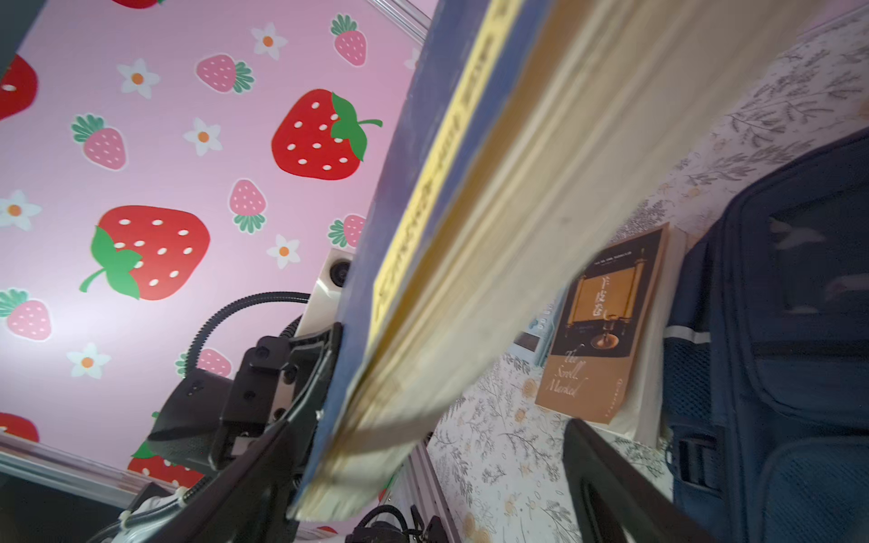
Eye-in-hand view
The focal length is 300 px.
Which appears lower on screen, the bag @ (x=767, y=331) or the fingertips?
the fingertips

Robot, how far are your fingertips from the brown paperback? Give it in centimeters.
33.7

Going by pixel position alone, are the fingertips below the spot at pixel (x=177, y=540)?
no

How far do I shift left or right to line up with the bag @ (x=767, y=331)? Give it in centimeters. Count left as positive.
-23.4

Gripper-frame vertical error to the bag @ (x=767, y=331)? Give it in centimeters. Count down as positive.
4.4

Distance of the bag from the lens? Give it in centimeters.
20.7

